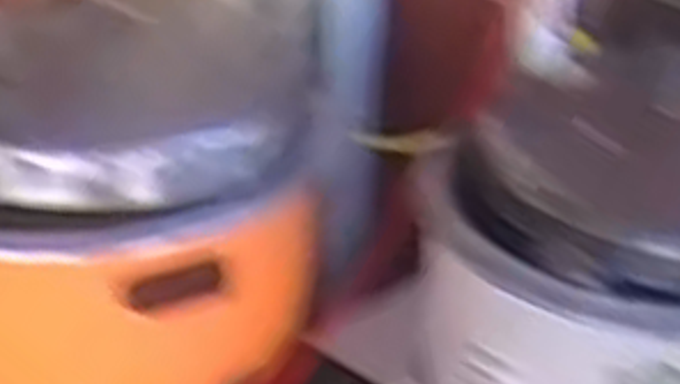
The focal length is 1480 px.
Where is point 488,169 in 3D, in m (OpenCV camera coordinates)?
(0.133, -0.021, 1.320)

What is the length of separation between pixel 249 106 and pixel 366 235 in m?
0.300

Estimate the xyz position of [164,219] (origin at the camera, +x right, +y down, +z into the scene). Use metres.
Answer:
(-0.148, 0.023, 1.262)

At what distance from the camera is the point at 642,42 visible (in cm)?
153.9

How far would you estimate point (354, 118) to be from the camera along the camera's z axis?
1680mm

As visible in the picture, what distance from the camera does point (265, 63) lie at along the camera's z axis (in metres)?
1.476

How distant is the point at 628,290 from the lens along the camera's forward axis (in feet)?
3.844

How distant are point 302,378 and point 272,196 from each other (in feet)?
0.750

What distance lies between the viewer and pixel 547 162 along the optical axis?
53.41 inches

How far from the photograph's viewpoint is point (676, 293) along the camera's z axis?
1.179 meters

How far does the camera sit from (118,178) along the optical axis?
1.250 metres

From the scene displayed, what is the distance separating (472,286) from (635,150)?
0.204m

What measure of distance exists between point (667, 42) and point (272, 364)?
0.546 metres

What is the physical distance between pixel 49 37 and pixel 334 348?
0.418 metres

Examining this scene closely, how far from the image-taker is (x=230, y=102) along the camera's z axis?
4.821ft

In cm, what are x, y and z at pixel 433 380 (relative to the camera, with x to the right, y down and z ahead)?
(8.7, 17.6, 137.4)

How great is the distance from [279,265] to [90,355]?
17.7cm

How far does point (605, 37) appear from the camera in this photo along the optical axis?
61.51 inches
